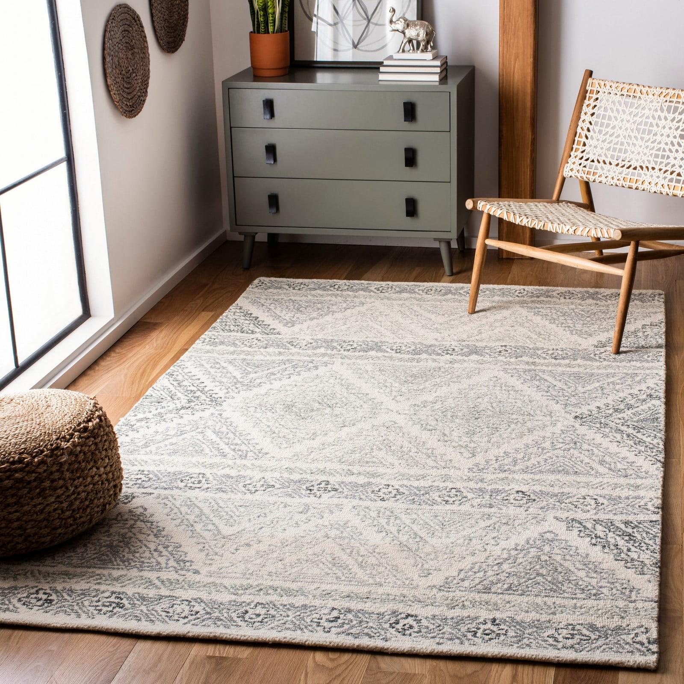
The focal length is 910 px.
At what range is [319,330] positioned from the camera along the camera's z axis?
120 inches

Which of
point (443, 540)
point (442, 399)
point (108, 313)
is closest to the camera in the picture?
point (443, 540)

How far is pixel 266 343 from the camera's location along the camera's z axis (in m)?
2.97

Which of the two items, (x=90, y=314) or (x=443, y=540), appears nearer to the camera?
(x=443, y=540)

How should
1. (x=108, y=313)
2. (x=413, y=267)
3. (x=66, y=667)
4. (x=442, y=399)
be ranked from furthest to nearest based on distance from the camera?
(x=413, y=267)
(x=108, y=313)
(x=442, y=399)
(x=66, y=667)

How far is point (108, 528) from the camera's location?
2.00m

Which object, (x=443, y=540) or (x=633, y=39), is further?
(x=633, y=39)

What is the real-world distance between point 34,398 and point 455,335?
4.74 feet

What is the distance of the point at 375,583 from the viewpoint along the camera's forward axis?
1.79 meters

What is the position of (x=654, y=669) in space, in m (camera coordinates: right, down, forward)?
(0.54, 0.57, 1.58)

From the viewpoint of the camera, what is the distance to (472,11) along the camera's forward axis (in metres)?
3.65

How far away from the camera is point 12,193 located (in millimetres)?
2586

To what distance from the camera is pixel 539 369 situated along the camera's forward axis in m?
2.72

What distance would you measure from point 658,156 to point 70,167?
6.92ft

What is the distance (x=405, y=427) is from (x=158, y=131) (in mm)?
1652

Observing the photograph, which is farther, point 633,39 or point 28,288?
point 633,39

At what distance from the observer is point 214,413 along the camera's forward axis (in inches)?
99.1

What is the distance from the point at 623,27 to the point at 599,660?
2.72 m

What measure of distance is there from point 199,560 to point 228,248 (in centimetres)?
237

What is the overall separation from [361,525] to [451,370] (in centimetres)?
86

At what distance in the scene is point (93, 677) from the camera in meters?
1.60

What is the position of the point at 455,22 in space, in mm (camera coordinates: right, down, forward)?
(461, -1293, 3676)

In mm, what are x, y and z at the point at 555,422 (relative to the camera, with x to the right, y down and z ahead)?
(563, 213, 2402)
